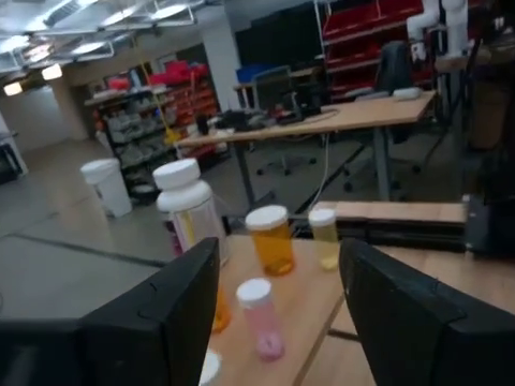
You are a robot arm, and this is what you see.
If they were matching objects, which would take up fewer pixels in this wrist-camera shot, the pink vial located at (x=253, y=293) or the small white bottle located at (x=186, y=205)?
The small white bottle.
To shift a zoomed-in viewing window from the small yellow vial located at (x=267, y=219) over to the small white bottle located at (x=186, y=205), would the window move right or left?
Left.
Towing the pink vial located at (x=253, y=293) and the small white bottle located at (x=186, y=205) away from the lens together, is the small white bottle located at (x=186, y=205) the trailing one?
No.
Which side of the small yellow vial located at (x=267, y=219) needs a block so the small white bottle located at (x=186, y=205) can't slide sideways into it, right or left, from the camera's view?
Left.
